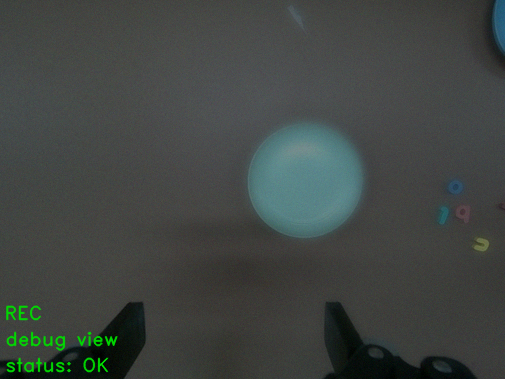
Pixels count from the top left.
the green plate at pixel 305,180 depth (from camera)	54.0 centimetres.
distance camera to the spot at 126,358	12.9 centimetres.
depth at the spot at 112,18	51.7 centimetres.
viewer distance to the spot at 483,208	54.9 centimetres.
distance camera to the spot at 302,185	54.1 centimetres.
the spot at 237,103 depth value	53.2 centimetres.
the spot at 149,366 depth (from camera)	59.6 centimetres.
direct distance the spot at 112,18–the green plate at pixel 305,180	43.1 centimetres.
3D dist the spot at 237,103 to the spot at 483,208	48.1 centimetres.
